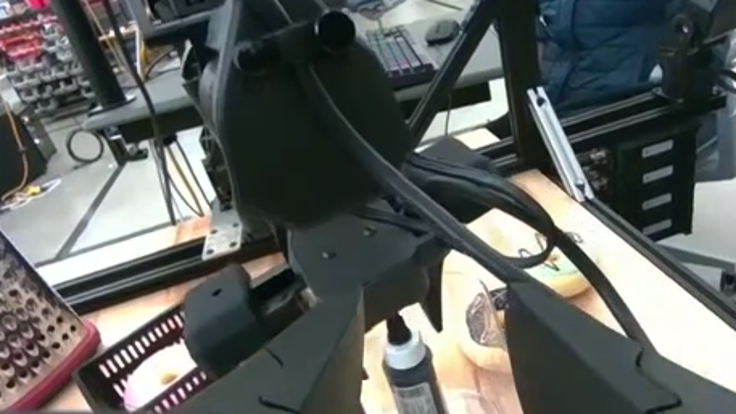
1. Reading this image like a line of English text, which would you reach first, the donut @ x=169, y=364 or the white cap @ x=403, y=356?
The donut
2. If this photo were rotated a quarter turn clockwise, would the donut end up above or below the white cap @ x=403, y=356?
Above
